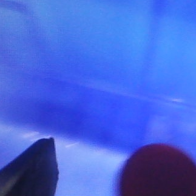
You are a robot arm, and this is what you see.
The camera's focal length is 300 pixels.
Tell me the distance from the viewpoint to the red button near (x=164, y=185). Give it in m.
0.122 m.

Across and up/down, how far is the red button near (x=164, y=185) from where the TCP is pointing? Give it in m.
Right 0.008 m / down 0.014 m.

